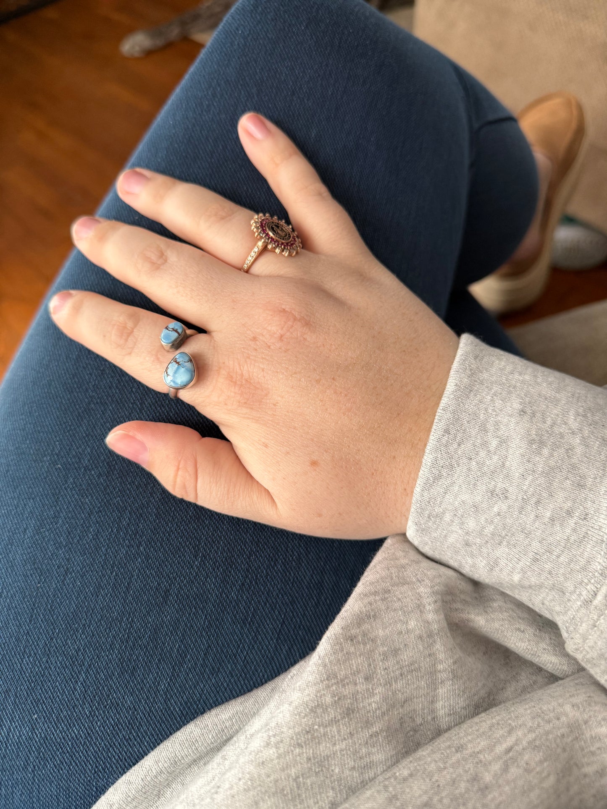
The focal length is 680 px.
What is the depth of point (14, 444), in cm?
24.9
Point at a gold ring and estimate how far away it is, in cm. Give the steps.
Location: (272, 238)
Opposite edges: (243, 265), (296, 231)
Apparent span = sqrt((296 - 243)**2 + (265 - 231)**2) = 63 px
Physical span ~ 2.3 cm
Distance from the camera = focal length * physical span / apparent span = 680 * 2.3 / 63 = 24.8 cm
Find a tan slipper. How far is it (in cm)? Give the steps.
Location: (566, 160)
Opposite edges: (510, 310), (570, 94)
Apparent span = sqrt((570 - 510)**2 + (310 - 94)**2) = 224 px
Physical span ~ 16.6 cm
Distance from the camera = focal length * physical span / apparent span = 680 * 16.6 / 224 = 50.4 cm
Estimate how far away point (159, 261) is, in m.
0.249
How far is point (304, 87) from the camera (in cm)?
27.1
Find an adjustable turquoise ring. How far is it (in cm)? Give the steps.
Location: (179, 361)
Opposite edges: (176, 320), (176, 398)
Apparent span = 398 - 320 = 78 px
Physical span ~ 2.7 cm
Distance from the camera = focal length * physical span / apparent span = 680 * 2.7 / 78 = 23.5 cm
